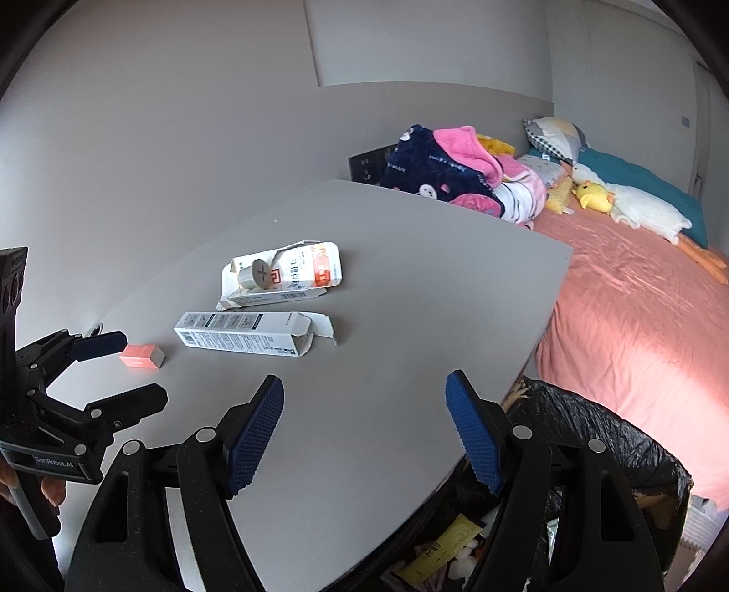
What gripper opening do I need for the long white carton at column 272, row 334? 3.6 cm
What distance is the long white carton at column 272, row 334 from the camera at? 21.6 cm
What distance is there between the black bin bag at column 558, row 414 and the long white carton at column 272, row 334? 31.3 cm
